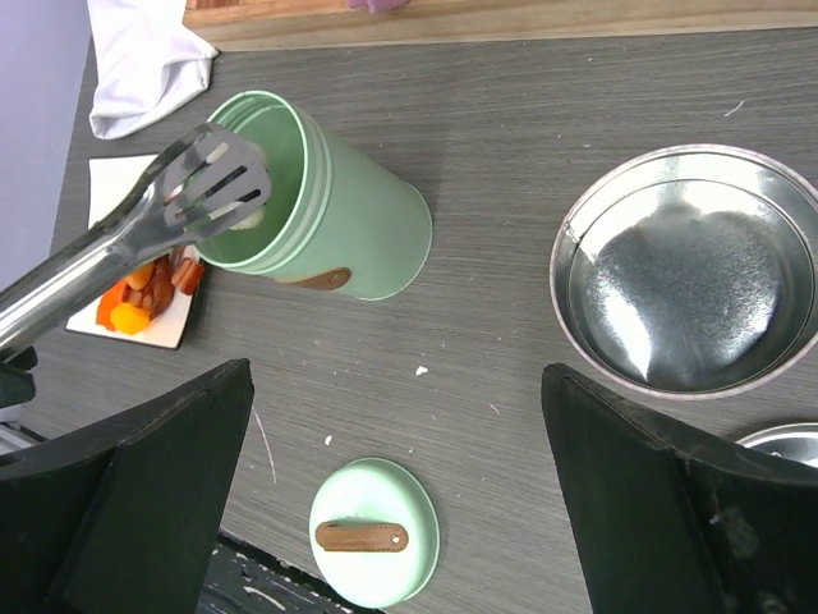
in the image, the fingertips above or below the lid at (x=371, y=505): above
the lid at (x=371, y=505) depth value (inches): 14.8
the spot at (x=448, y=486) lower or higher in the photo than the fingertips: lower
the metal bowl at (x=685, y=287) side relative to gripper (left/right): right
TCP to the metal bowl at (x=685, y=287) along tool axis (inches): 5.0
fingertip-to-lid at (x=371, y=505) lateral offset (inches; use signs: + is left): 0.8
